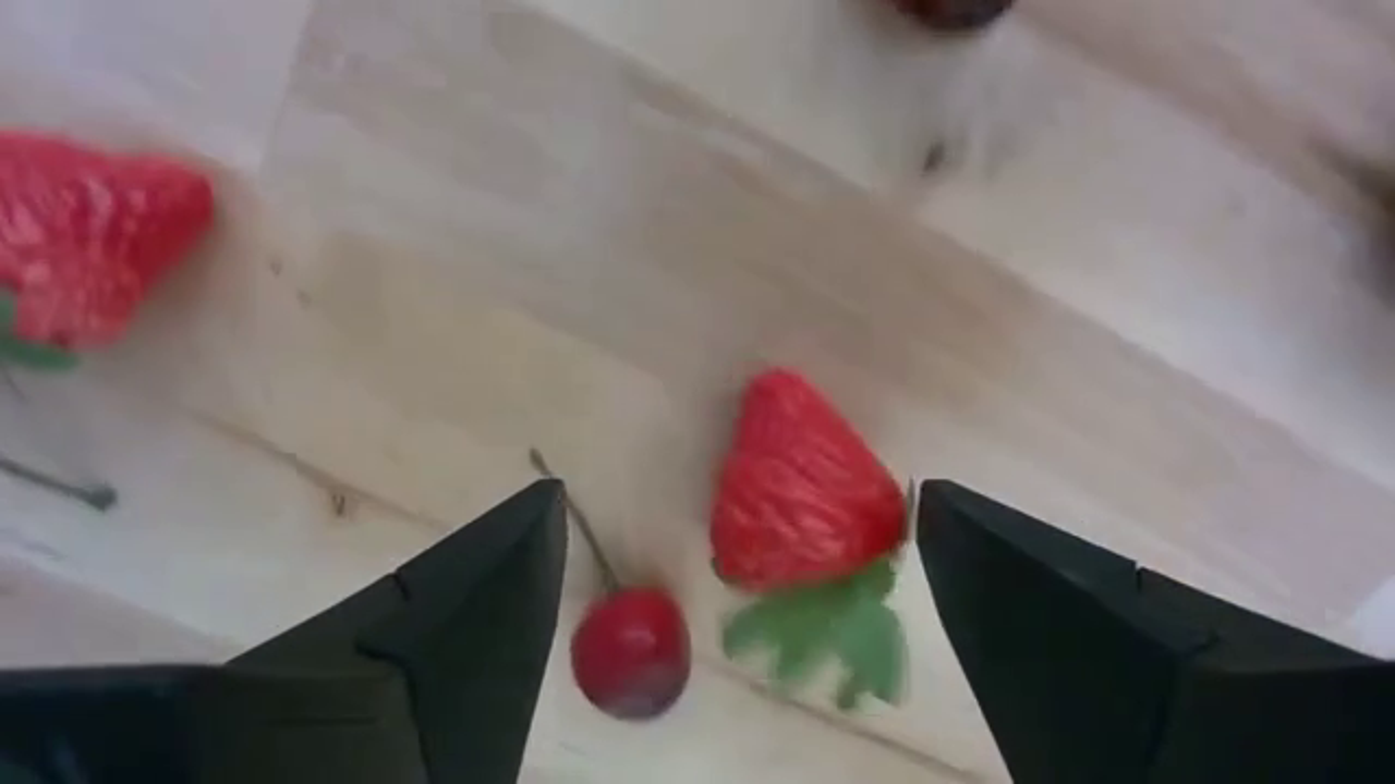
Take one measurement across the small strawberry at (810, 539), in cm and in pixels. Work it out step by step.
Real span ≈ 2.9 cm
Opposite edges: (711, 538), (903, 541)
Apparent span = √((903 − 711)² + (541 − 538)²) = 192 px
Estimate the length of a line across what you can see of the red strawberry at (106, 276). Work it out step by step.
Real span ≈ 2.7 cm
Opposite edges: (106, 153), (106, 343)
Apparent span = 343 − 153 = 190 px
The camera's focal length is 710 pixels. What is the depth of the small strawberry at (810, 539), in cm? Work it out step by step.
Depth = focal length × real span ÷ apparent span = 710 × 2.9 ÷ 192 = 10.7 cm
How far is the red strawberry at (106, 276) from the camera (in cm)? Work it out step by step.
Depth = focal length × real span ÷ apparent span = 710 × 2.7 ÷ 190 = 10.1 cm
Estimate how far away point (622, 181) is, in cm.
11.3
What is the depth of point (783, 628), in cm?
12.3
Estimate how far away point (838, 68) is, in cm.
10.7
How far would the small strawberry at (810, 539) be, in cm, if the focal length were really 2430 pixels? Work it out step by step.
Depth = focal length × real span ÷ apparent span = 2430 × 2.9 ÷ 192 = 36.7 cm
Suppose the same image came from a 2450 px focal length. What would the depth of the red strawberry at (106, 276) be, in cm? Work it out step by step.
Depth = focal length × real span ÷ apparent span = 2450 × 2.7 ÷ 190 = 34.8 cm
